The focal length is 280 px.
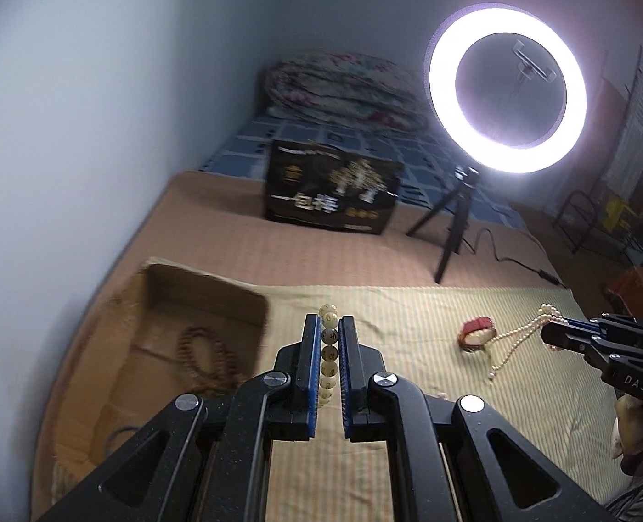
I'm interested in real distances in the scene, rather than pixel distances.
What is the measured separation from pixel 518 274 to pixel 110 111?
82.2 centimetres

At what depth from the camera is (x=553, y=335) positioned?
163 mm

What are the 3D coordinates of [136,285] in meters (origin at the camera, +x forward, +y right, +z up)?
(0.280, -0.217, -0.030)

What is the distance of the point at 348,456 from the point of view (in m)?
0.242

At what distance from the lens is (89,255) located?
304 millimetres

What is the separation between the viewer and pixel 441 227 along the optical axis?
60.1 centimetres

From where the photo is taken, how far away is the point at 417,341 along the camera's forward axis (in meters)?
0.364

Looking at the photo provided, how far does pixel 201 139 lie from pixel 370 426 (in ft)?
2.400

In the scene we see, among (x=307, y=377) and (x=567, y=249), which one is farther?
(x=567, y=249)

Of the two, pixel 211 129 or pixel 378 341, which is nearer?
pixel 378 341

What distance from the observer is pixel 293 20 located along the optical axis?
1.003 m

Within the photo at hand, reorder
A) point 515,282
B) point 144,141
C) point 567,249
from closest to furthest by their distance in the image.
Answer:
point 144,141
point 515,282
point 567,249

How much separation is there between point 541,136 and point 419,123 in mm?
852

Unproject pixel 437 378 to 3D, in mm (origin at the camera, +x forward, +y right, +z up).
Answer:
(323, 148, -154)

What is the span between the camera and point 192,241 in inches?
16.78

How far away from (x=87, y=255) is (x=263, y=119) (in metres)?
0.920

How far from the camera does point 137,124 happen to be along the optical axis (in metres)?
0.351
